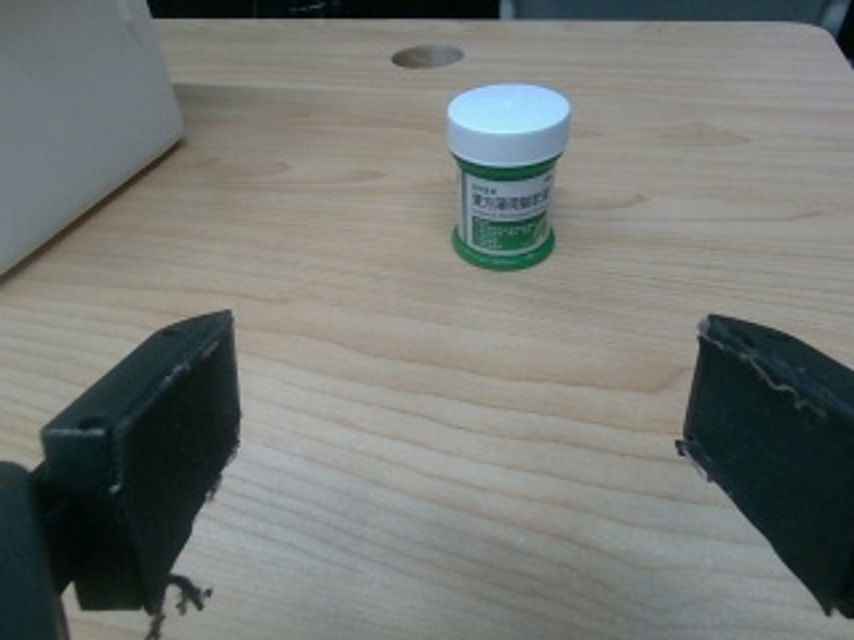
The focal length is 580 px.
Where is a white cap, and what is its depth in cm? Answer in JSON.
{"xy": [511, 118], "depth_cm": 18.6}
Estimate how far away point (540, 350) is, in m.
0.18
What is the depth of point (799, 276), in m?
0.20
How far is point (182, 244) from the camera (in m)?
0.25
